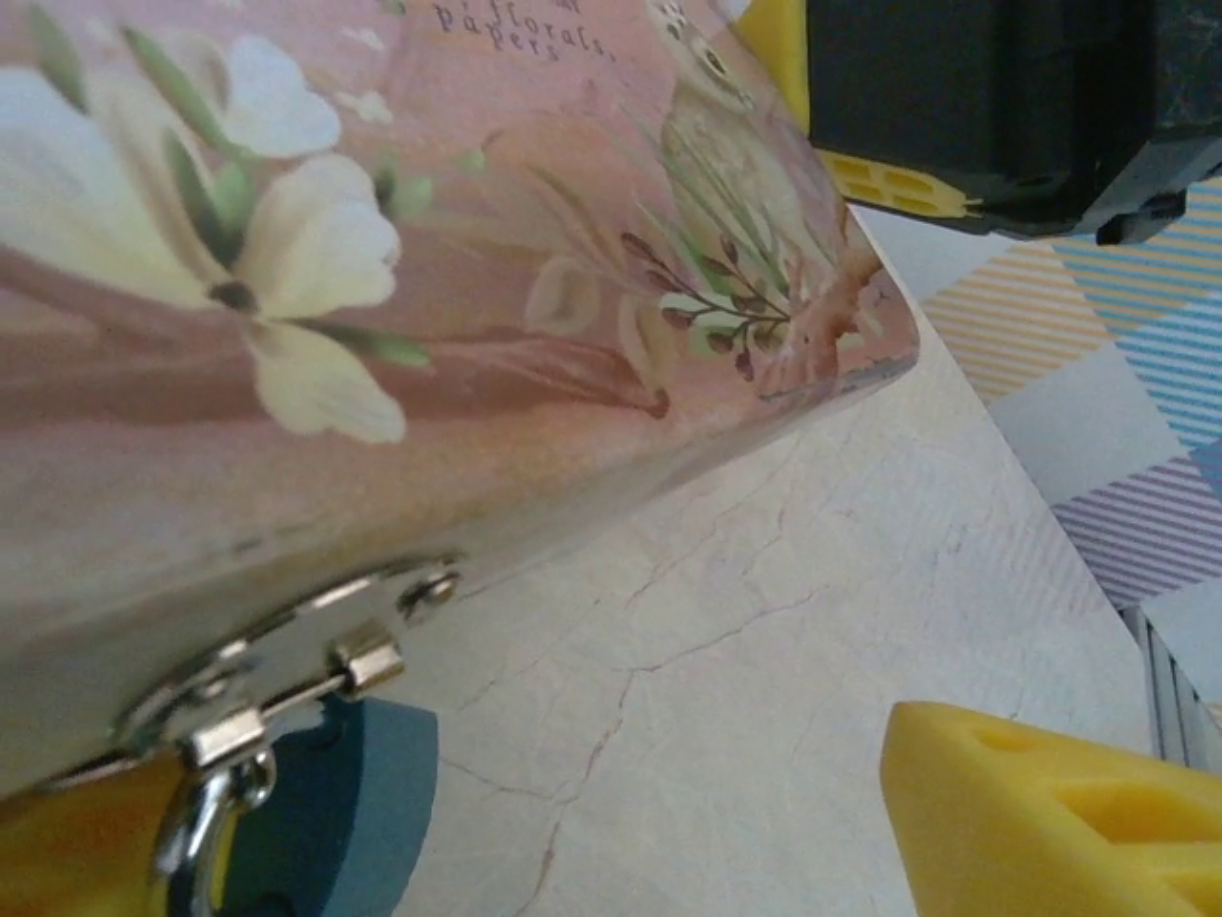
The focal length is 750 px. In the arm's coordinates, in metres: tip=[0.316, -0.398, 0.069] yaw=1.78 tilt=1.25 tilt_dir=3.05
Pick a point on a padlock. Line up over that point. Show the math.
Padlock: pixel (359, 801)
Going straight down, the gripper lands at: (409, 818)
Error right in the picture ≈ -0.023 m
Error up in the picture ≈ -0.006 m (measured in the arm's xy plane; from this camera angle, the point appears above the landing spot)
Picture right, in the arm's axes = (cos(yaw), sin(yaw)) = (cos(1.78), sin(1.78)) = (-0.208, 0.978)
Picture up, in the arm's axes = (-sin(yaw), cos(yaw)) = (-0.978, -0.208)
Move = error right * picture right + error up * picture up = -0.023 * (-0.208, 0.978) + (-0.006) * (-0.978, -0.208) = (0.011, -0.021) m
Goal = tip + move = (0.316, -0.398) + (0.011, -0.021) = (0.327, -0.419) m
Length of the move = sqrt(0.011^2 + (-0.021)^2) = 0.024 m
Already lined up (within 0.02 m)? 0.024 >= 0.02, so no
